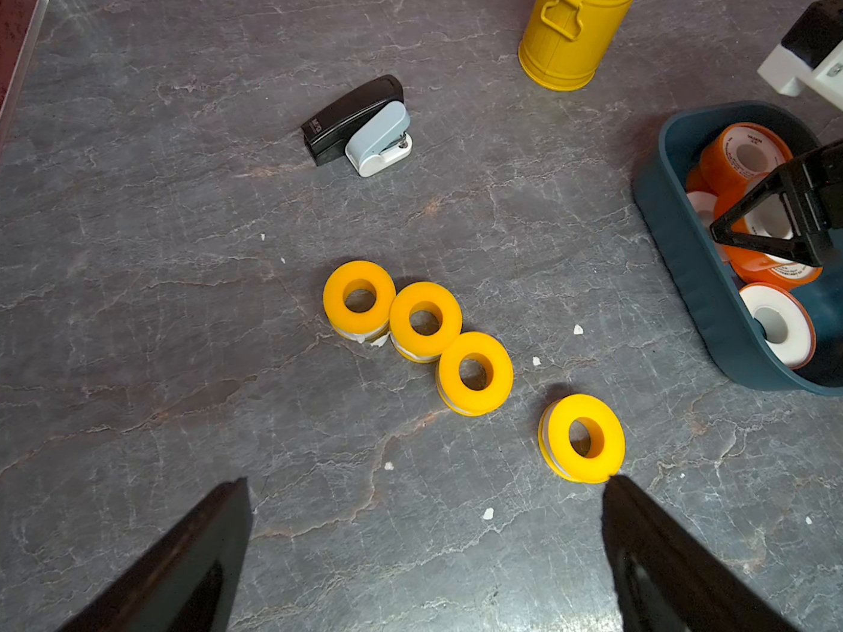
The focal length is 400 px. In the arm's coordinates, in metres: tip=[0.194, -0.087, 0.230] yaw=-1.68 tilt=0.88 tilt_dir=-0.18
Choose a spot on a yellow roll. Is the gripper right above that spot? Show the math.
Yellow roll: at (473, 346)
Spot straight below the gripper: (395, 469)
Offset right in the image: about 0.057 m
Offset up in the image: about 0.083 m
Image right, in the arm's axes = (cos(yaw), sin(yaw)) = (cos(-1.68), sin(-1.68)) = (-0.109, -0.994)
Image up, in the arm's axes = (-sin(yaw), cos(yaw)) = (0.994, -0.109)
Move = offset right * image right + offset up * image up = 0.057 * (-0.109, -0.994) + 0.083 * (0.994, -0.109) = (0.076, -0.066) m
Goal = tip + move = (0.194, -0.087) + (0.076, -0.066) = (0.270, -0.153) m
Distance to move = sqrt(0.076^2 + (-0.066)^2) = 0.101 m
Lined up (within 0.02 m)? 0.101 >= 0.02, so no
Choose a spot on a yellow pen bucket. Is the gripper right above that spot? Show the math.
Yellow pen bucket: at (581, 9)
Spot straight below the gripper: (395, 469)
Offset right in the image: about 0.159 m
Offset up in the image: about 0.361 m
Image right, in the arm's axes = (cos(yaw), sin(yaw)) = (cos(-1.68), sin(-1.68)) = (-0.109, -0.994)
Image up, in the arm's axes = (-sin(yaw), cos(yaw)) = (0.994, -0.109)
Move = offset right * image right + offset up * image up = 0.159 * (-0.109, -0.994) + 0.361 * (0.994, -0.109) = (0.342, -0.197) m
Goal = tip + move = (0.194, -0.087) + (0.342, -0.197) = (0.536, -0.284) m
Distance to move = sqrt(0.342^2 + (-0.197)^2) = 0.395 m
Lined up (within 0.02 m)? 0.395 >= 0.02, so no
